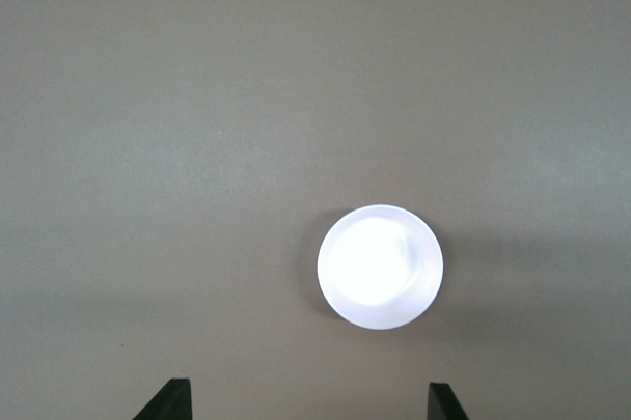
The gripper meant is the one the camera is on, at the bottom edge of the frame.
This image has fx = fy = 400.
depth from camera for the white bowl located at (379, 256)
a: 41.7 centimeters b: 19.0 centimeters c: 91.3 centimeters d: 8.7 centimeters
a
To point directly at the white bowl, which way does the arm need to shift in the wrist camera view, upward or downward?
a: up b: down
a
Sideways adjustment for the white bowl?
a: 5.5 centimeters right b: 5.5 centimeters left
a
